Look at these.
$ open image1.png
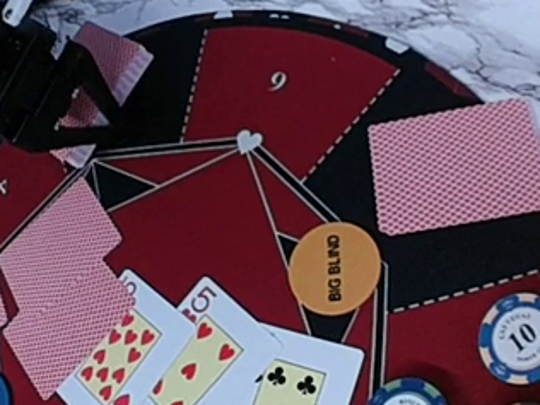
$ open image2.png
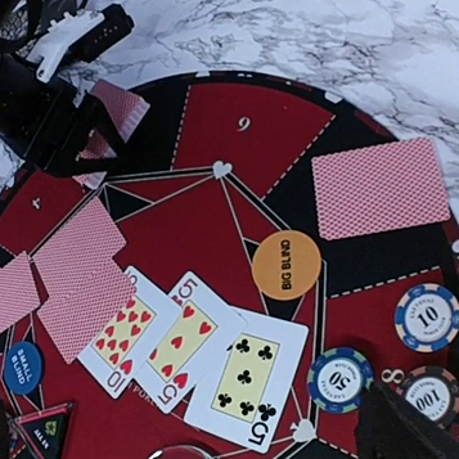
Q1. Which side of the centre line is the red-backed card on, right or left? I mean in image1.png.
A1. right

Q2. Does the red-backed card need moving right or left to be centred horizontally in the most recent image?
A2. left

